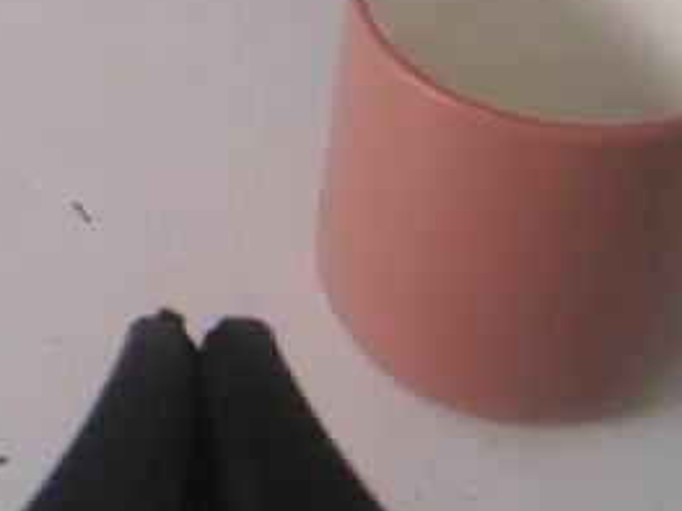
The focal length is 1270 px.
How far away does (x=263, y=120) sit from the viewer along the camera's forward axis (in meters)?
0.337

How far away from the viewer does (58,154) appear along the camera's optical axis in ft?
1.058

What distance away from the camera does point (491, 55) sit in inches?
11.78

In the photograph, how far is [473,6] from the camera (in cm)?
28.9

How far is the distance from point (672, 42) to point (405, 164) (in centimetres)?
7.4

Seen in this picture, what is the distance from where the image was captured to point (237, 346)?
11.2cm

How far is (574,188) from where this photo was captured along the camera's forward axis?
0.738 ft

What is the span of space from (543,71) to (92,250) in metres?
0.113

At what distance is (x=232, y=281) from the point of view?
298 mm

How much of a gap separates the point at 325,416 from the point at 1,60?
0.144 metres

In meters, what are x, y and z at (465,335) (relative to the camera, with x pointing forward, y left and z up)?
(0.259, -0.024, -0.015)

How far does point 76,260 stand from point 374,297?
0.245ft

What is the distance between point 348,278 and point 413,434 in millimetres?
34

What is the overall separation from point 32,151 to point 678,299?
0.523ft

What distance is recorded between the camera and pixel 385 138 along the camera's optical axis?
0.237 m

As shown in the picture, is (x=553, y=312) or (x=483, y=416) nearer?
(x=553, y=312)

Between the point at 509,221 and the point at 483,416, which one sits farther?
the point at 483,416

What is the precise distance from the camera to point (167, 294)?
0.964ft

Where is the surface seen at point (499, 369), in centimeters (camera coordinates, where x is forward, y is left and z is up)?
(26.4, -3.1, -2.2)

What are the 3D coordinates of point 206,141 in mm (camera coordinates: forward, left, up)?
(329, 35, 29)
